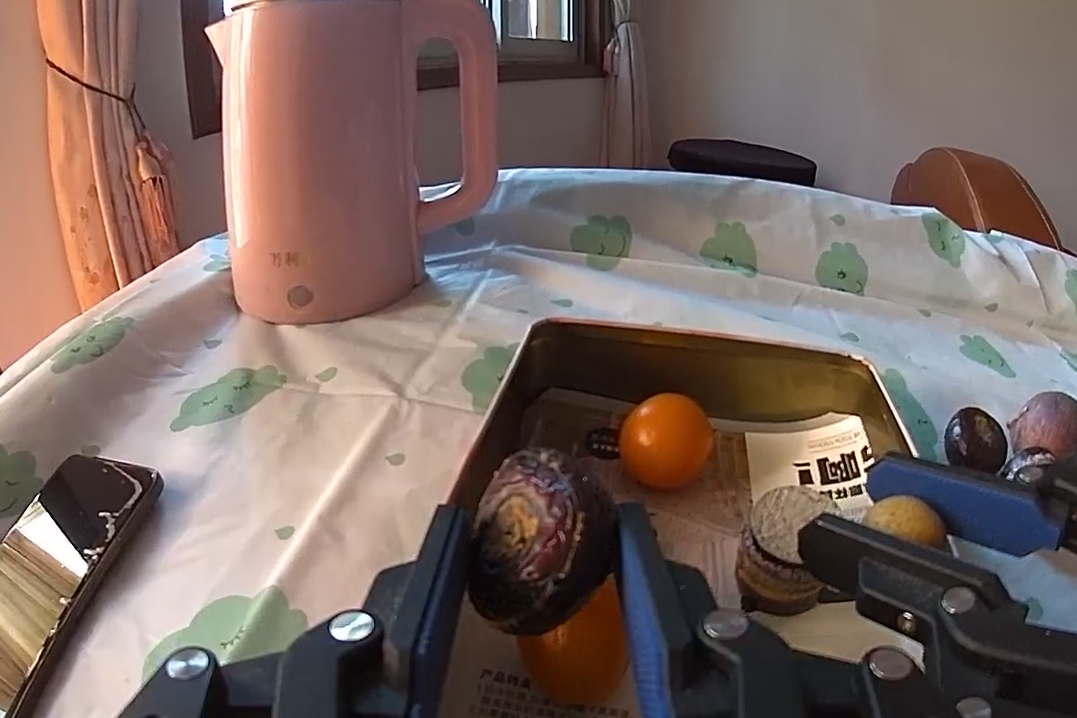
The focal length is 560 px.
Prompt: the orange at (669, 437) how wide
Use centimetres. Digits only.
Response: 3.7

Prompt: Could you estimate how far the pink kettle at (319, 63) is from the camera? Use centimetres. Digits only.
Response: 26.4

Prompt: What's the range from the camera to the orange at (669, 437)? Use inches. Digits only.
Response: 7.8

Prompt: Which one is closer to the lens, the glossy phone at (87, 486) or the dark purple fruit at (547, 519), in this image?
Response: dark purple fruit

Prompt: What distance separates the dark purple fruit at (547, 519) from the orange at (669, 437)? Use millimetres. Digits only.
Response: 100

